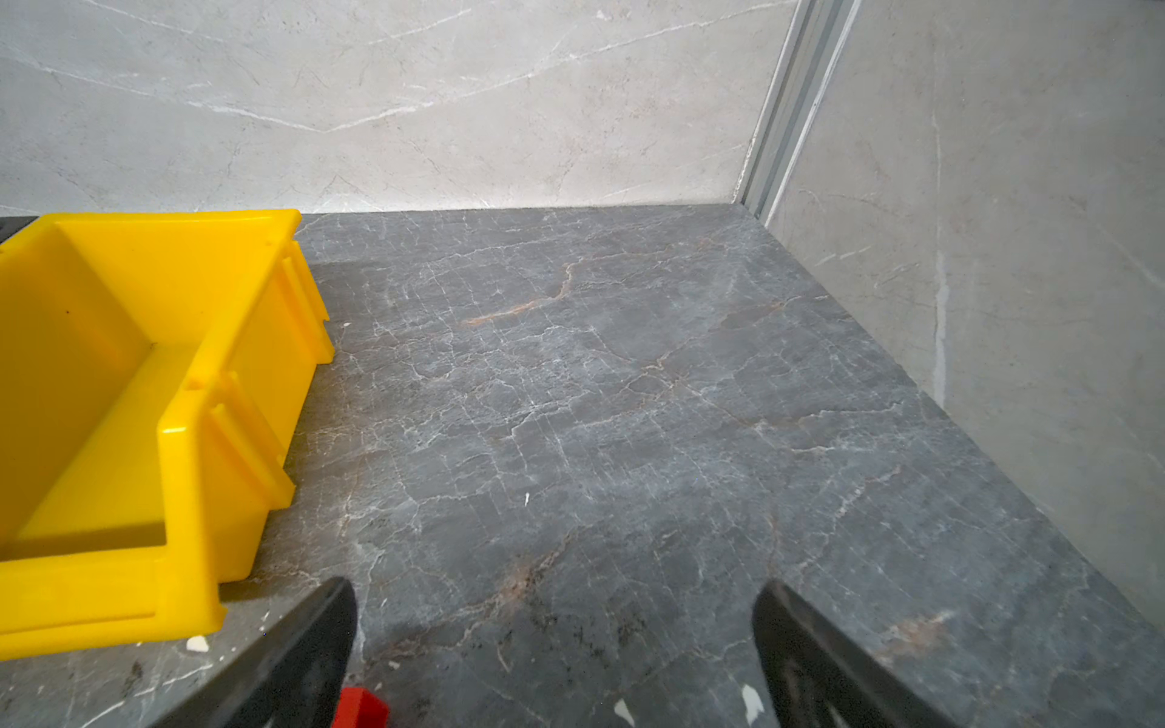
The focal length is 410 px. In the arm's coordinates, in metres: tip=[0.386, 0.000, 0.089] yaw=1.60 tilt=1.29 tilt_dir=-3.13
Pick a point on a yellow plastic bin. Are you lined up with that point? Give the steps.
Yellow plastic bin: pixel (164, 337)
Spot straight below the gripper: (543, 682)
Error right in the image ≈ -0.230 m
Error up in the image ≈ 0.157 m
Image right, in the arm's axes = (cos(yaw), sin(yaw)) = (cos(1.60), sin(1.60)) = (-0.029, 1.000)
Image up, in the arm's axes = (-sin(yaw), cos(yaw)) = (-1.000, -0.029)
Move = error right × image right + error up × image up = -0.230 × (-0.029, 1.000) + 0.157 × (-1.000, -0.029) = (-0.150, -0.235) m
Goal = tip + move = (0.386, 0.000) + (-0.150, -0.235) = (0.236, -0.235) m
Distance to move = √((-0.150)² + (-0.235)²) = 0.279 m
Lined up (within 0.02 m)? 0.279 ≥ 0.02, so no
